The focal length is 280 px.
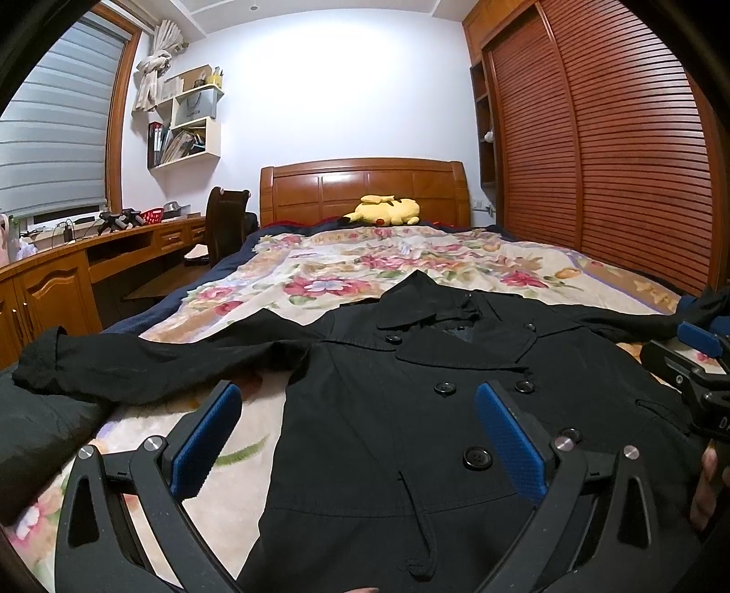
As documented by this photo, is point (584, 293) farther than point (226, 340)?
Yes

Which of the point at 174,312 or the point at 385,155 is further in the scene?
the point at 385,155

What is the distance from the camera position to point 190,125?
4.118 ft

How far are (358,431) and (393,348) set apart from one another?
0.476 feet

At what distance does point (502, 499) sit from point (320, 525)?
0.116m

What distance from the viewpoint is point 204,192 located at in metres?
1.578

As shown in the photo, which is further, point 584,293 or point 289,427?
point 584,293

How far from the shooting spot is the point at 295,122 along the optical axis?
4.869ft

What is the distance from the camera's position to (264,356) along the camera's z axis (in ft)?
0.907

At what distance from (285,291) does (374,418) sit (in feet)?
1.354

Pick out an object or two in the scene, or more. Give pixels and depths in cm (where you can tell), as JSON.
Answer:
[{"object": "floral bedspread", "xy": [365, 269], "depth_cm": 77.7}, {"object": "yellow plush toy", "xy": [388, 210], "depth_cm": 145.8}, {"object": "slatted wooden wardrobe", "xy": [615, 151]}, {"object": "wooden desk", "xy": [91, 255]}, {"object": "black double-breasted coat", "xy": [410, 392], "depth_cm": 25.7}]

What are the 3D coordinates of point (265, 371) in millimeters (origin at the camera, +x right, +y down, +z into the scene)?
(-106, 73, 305)

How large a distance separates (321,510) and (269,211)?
1.675 meters

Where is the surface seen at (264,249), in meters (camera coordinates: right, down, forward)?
(-0.417, -0.253, 1.185)

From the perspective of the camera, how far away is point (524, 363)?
0.921 ft

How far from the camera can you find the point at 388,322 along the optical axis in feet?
1.292

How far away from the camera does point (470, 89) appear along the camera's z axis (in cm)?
144.4

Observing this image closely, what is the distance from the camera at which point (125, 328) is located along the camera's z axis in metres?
0.411
